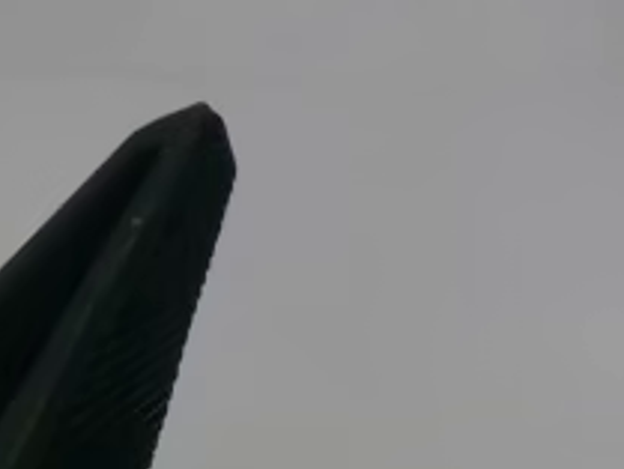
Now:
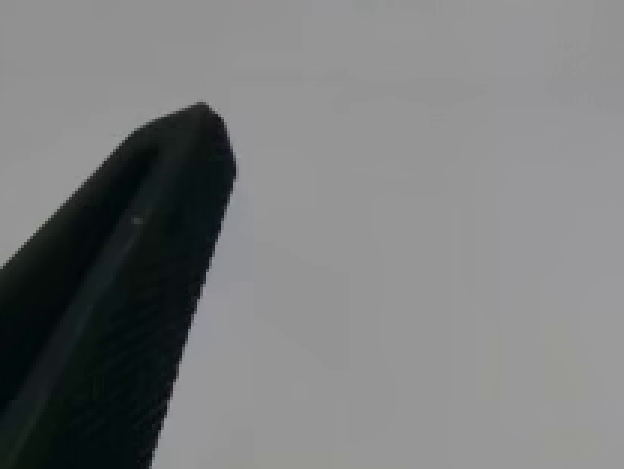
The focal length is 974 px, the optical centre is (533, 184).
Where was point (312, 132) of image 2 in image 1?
[313, 133]
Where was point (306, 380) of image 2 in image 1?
[307, 380]
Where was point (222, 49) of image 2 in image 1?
[224, 50]
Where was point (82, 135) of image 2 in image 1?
[84, 136]
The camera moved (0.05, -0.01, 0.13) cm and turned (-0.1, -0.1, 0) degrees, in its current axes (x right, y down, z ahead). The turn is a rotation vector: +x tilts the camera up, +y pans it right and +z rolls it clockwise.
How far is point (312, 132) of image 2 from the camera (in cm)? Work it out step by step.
Match in image 1: (313, 133)
Lens distortion: small
Without the rotation = (313, 133) rotated by (0.1, 0.1, 0) degrees = (315, 131)
Shift in x = 315 − 312 = 3 px, too small to triangulate
Depth ≈ 32.3 cm
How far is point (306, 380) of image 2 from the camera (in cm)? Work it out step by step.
Match in image 1: (307, 380)
Lens distortion: small
Without the rotation = (307, 380) rotated by (0.1, 0.1, 0) degrees = (309, 378)
Shift in x = 309 − 306 = 3 px, too small to triangulate
Depth ≈ 25.5 cm
